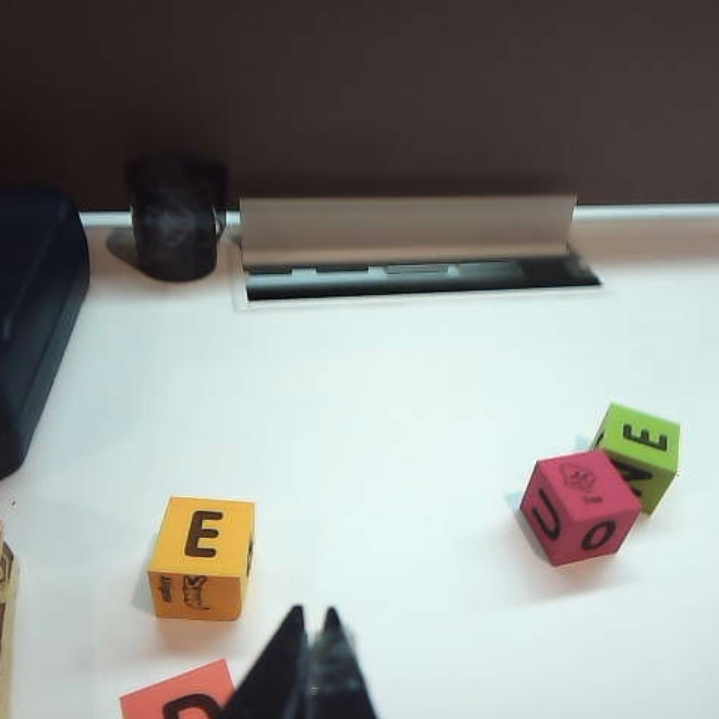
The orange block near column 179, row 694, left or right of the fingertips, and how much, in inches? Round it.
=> Left: 3 inches.
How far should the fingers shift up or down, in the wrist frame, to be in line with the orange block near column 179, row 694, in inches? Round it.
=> Down: 8 inches.
